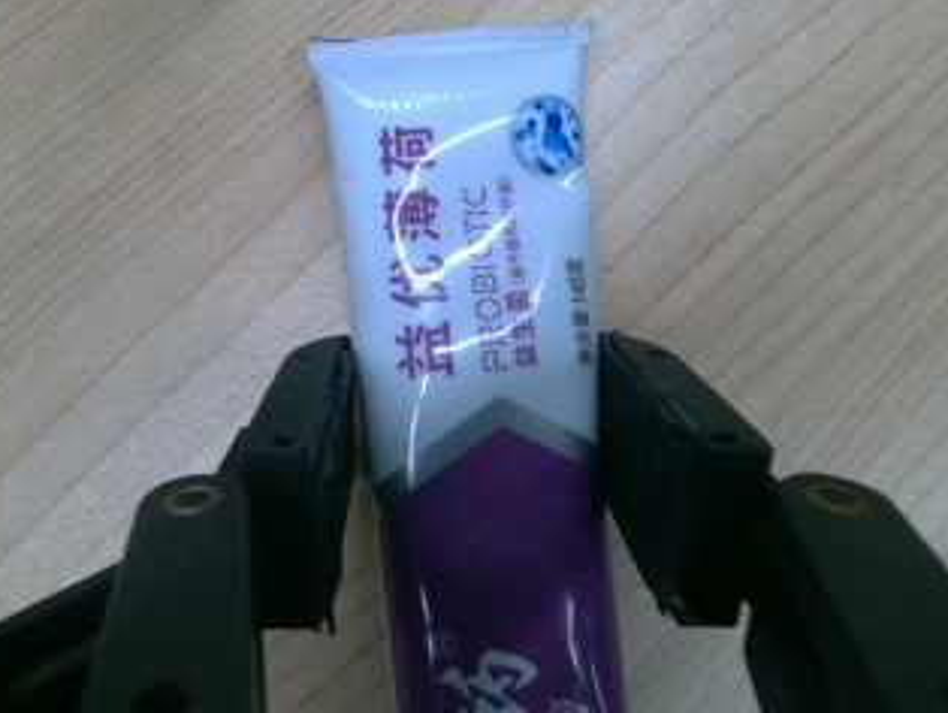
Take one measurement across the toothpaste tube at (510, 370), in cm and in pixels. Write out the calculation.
Real size ~ 3.0 cm
Endpoints: (361, 378), (593, 367)
Size in pixels = sqrt((593 - 361)**2 + (378 - 367)**2) = 232 px
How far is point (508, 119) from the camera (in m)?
0.100
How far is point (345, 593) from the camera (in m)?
0.112
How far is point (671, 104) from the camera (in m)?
0.112
